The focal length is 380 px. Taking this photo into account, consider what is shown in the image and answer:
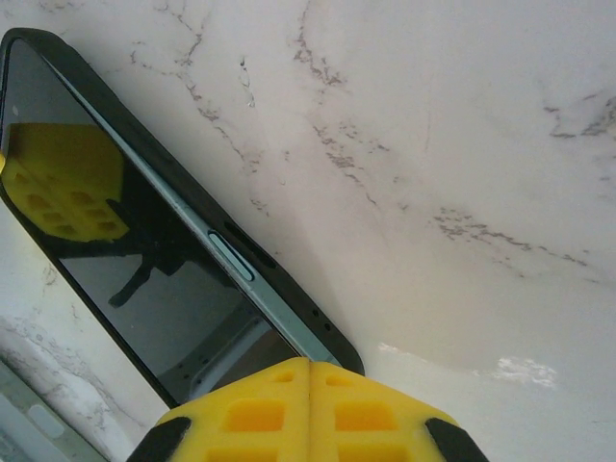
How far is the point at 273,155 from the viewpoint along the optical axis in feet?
0.328

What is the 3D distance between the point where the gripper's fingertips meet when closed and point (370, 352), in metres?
0.021

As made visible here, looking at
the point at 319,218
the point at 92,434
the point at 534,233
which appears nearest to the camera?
the point at 534,233

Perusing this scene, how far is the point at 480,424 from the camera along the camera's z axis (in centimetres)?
9.6

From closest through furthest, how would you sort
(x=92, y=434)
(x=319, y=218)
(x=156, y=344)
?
(x=319, y=218)
(x=156, y=344)
(x=92, y=434)

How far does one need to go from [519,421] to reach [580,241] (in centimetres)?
4.7

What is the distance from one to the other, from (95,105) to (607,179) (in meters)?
0.122

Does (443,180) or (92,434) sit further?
(92,434)

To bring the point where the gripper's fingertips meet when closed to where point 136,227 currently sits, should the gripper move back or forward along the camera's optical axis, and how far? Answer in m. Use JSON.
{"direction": "forward", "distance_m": 0.021}

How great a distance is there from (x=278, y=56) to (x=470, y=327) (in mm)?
80

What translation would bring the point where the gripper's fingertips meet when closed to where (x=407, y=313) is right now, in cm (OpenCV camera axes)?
(2.5, -1.6, 0.3)

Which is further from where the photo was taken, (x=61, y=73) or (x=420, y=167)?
(x=61, y=73)

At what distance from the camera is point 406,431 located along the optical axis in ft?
0.199

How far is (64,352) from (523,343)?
0.195 metres

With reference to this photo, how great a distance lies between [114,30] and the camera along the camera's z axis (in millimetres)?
111

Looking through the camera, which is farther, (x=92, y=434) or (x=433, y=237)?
(x=92, y=434)

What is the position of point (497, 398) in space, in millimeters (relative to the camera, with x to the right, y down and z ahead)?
(47, 41, 92)

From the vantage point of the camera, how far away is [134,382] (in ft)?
0.530

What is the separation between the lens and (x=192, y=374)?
0.124 m

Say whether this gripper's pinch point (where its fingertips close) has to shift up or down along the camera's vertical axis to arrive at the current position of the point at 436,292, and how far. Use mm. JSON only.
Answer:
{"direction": "up", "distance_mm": 22}

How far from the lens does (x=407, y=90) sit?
81 millimetres

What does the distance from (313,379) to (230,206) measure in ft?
0.182

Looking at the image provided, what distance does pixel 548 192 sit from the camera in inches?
2.96

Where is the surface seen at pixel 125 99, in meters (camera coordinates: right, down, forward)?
(-0.057, -0.042, 0.117)

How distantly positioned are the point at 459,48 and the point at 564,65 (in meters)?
0.019

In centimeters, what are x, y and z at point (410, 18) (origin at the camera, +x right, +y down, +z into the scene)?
(2.1, -4.4, 7.7)

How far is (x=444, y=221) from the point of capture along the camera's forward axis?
8.6 cm
